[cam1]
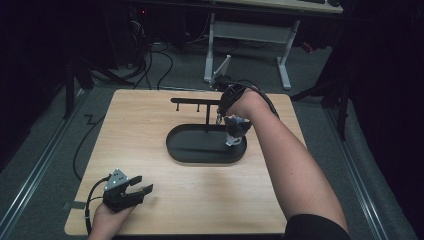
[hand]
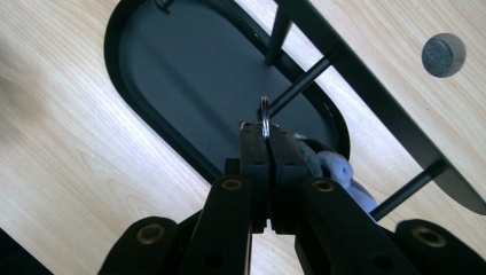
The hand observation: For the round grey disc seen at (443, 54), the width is 5.0 cm.
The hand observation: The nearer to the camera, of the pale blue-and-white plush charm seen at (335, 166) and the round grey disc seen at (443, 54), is the pale blue-and-white plush charm.
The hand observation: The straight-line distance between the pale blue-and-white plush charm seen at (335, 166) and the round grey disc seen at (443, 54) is 25.7 cm.
